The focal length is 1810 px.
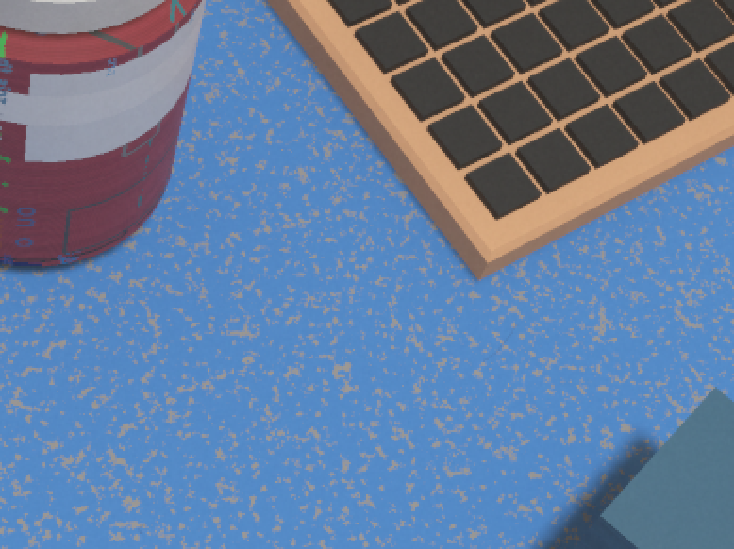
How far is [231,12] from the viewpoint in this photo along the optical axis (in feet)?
1.818

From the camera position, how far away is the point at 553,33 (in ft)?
1.828

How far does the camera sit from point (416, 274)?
1.707ft

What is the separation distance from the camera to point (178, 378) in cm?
48.8

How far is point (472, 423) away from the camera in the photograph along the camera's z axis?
1.639 feet
